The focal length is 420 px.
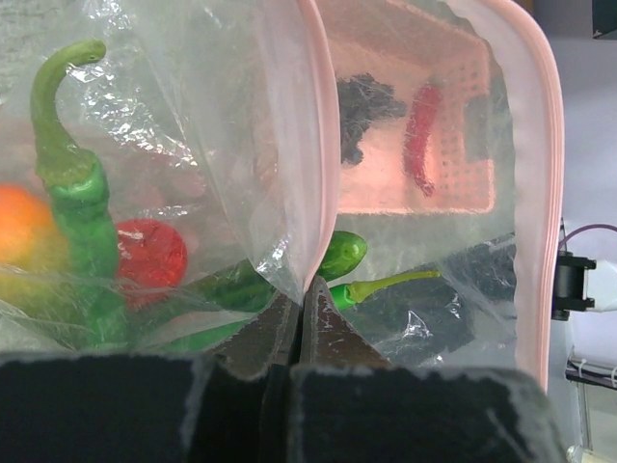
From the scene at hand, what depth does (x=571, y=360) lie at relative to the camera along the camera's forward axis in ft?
2.61

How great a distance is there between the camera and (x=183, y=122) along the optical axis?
0.34 meters

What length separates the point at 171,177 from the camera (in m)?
0.33

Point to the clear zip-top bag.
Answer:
[159, 145]

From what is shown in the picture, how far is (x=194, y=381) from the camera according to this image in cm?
3.4

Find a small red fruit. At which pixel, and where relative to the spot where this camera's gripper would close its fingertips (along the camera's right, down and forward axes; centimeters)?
(149, 253), offset (-11.7, -0.2, 16.1)

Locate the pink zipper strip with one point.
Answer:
(544, 193)

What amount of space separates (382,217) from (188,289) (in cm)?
28.3

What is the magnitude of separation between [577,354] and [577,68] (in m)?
0.55

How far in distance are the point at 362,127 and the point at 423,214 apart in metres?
0.15

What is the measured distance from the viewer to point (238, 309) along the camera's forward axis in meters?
0.30

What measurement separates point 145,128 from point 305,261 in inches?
10.51

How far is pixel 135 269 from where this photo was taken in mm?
307

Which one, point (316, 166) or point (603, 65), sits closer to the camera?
point (316, 166)

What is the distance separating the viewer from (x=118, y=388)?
0.108 ft

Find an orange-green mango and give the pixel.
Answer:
[0,227]

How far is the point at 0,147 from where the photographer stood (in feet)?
0.96

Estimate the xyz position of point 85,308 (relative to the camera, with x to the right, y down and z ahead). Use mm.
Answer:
(-157, 54, 297)

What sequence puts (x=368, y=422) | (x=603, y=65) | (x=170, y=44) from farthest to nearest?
(x=603, y=65), (x=170, y=44), (x=368, y=422)

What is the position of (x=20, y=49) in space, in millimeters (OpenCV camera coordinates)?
(-201, -127, 297)

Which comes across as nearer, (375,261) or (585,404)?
(375,261)
